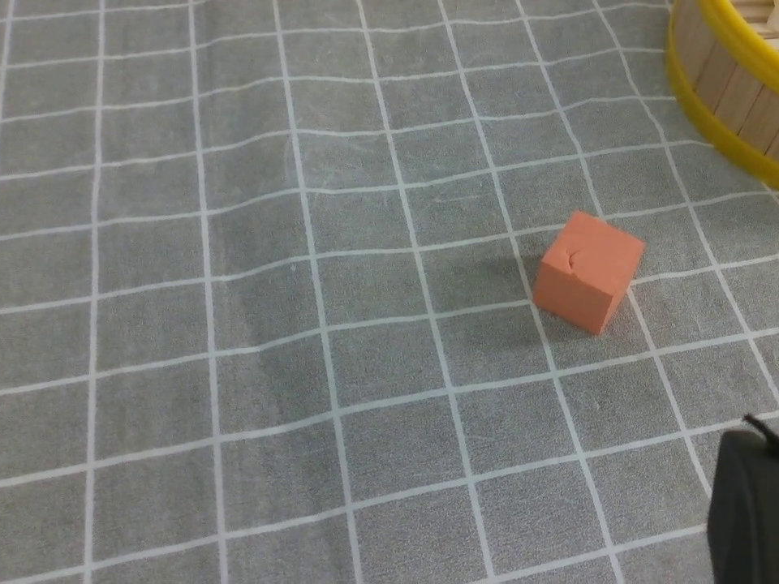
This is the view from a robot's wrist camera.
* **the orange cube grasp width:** 38 mm
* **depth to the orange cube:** 319 mm
